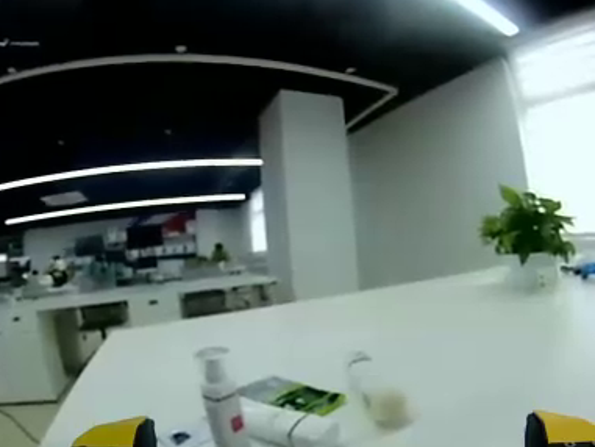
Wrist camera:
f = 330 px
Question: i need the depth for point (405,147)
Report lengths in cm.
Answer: 346cm

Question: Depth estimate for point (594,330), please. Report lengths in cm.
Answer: 43cm

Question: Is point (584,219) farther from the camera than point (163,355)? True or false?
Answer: True

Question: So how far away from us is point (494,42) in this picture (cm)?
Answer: 225cm

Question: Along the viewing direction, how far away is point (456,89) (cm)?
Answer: 272cm

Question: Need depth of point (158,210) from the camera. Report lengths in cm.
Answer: 558cm

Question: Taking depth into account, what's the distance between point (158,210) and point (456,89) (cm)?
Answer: 500cm

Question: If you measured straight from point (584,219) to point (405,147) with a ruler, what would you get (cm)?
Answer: 210cm

